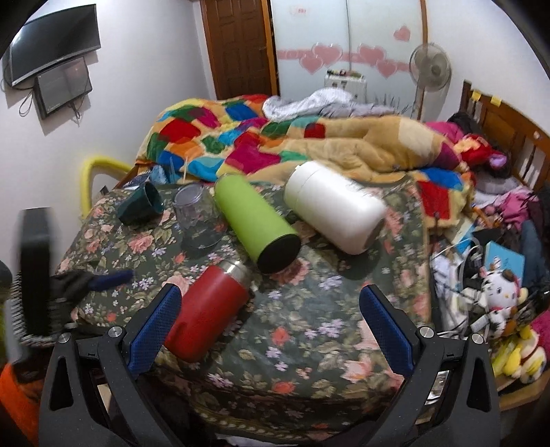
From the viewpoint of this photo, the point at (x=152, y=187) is 38.9 centimeters away.
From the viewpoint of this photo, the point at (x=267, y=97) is 102.6 centimeters away.
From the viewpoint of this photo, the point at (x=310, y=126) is 72.2 centimeters away.
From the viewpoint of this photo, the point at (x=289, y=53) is 152.1 centimeters away.
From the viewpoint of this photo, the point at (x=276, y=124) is 79.7 centimeters away.
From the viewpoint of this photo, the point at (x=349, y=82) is 134.7 centimeters away.
